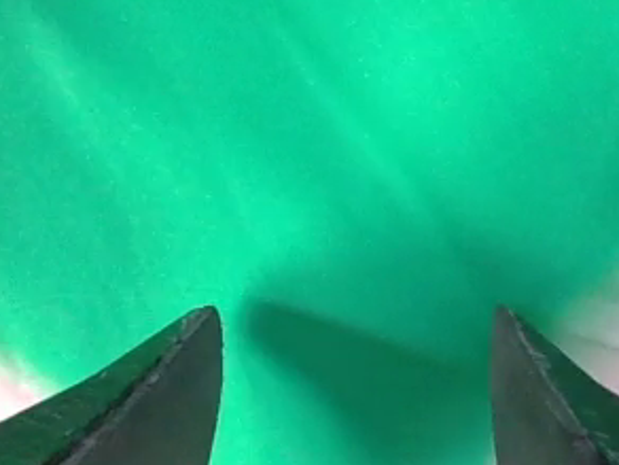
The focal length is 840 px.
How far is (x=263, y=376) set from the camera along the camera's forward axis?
0.20 m

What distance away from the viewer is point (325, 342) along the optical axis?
18.8 centimetres

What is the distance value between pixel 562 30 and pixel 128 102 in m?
0.10

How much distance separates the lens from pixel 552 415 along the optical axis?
94 mm

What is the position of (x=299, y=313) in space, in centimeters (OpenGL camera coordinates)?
(-0.2, -1.8, -18.8)

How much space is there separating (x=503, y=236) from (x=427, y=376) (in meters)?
0.04

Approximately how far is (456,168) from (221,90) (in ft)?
0.17

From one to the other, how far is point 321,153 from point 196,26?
0.04 meters

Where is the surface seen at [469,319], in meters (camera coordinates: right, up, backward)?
(0.033, -0.018, -0.172)

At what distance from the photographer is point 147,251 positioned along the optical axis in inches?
7.88

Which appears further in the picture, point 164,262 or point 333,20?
point 164,262

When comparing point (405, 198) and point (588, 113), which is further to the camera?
point (405, 198)

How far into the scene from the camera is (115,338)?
0.700ft

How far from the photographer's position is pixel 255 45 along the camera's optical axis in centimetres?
17.2

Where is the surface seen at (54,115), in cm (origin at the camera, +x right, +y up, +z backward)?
(-5.9, 2.7, -19.8)

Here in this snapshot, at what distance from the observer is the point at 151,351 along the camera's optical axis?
123 millimetres

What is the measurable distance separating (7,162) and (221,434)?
0.08 metres

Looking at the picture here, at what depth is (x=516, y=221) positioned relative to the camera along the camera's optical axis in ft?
0.53

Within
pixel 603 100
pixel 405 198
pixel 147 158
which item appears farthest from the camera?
pixel 147 158

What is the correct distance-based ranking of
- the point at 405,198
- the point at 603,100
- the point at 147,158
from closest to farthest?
1. the point at 603,100
2. the point at 405,198
3. the point at 147,158

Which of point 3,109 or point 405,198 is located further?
point 3,109

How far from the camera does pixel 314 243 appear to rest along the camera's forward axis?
18.1 centimetres
